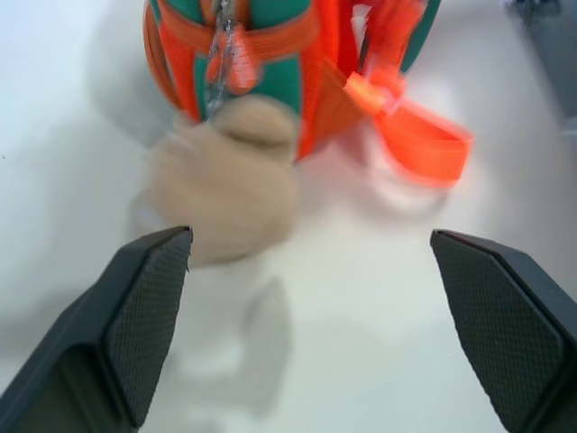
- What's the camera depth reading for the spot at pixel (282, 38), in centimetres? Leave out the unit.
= 14.5
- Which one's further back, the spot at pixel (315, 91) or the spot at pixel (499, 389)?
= spot at pixel (315, 91)
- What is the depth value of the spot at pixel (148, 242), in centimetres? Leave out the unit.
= 8.2
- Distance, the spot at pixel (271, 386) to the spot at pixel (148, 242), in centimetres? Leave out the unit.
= 11.8
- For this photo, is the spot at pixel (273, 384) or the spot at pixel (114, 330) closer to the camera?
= spot at pixel (114, 330)
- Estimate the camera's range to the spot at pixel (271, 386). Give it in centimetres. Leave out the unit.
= 17.0
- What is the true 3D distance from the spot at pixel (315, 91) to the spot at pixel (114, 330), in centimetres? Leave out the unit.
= 14.3
